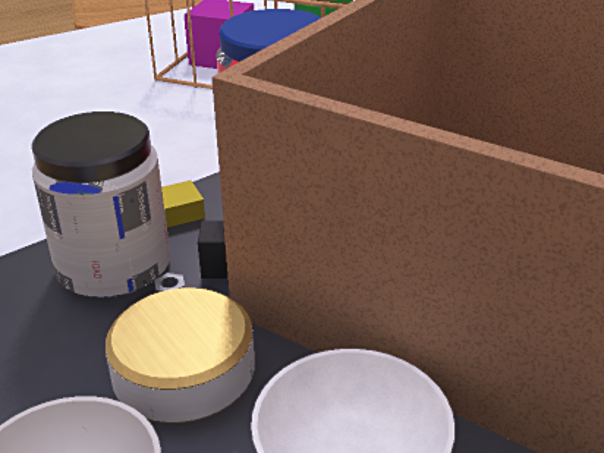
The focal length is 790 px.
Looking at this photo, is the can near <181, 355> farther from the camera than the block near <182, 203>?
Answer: No.
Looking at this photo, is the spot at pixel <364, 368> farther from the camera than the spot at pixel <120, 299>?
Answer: No.
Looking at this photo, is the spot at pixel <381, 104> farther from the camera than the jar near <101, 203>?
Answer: Yes.
